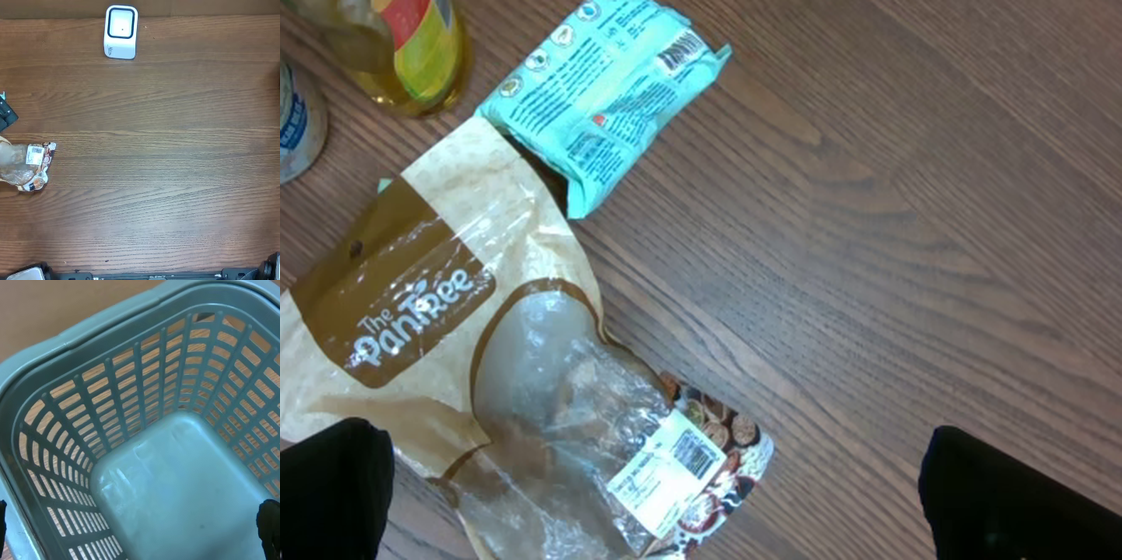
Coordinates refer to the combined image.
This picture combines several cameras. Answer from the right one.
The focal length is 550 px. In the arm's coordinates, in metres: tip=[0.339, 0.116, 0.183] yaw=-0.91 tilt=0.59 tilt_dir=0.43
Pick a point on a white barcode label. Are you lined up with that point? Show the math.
White barcode label: at (673, 458)
Spot straight below the gripper: (592, 369)
Error right in the image: about 0.039 m
Error up in the image: about -0.041 m
Image right, in the arm's axes = (cos(yaw), sin(yaw)) = (cos(-0.91), sin(-0.91)) = (0.614, -0.790)
Image up, in the arm's axes = (-sin(yaw), cos(yaw)) = (0.790, 0.614)
Move = error right * image right + error up * image up = 0.039 * (0.614, -0.790) + (-0.041) * (0.790, 0.614) = (-0.008, -0.056) m
New position = tip + move = (0.339, 0.116) + (-0.008, -0.056) = (0.331, 0.060) m
Length of the move = sqrt((-0.008)^2 + (-0.056)^2) = 0.057 m
Lined up (within 0.02 m)? 0.057 >= 0.02, so no
